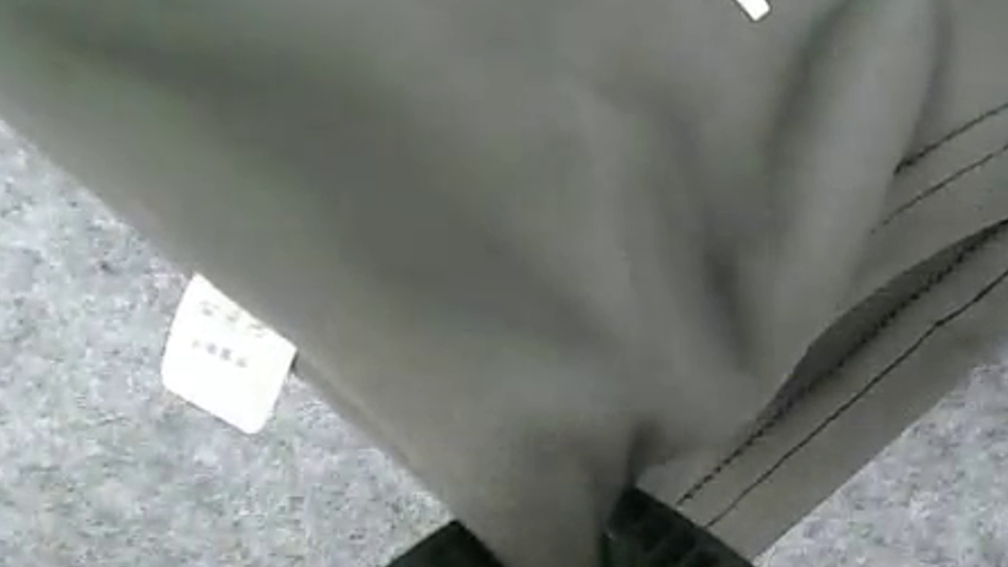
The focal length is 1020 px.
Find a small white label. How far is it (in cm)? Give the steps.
Pixel: (223, 354)
Opposite edges: (172, 327), (281, 387)
Size in pixels = √((281 − 172)² + (387 − 327)²) = 124 px
Physical size ≈ 2.1 cm
Depth = focal length × physical size / size in pixels = 1020 × 2.1 / 124 = 17.3 cm
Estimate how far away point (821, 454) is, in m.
0.173
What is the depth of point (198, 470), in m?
0.188
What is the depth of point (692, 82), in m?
0.150
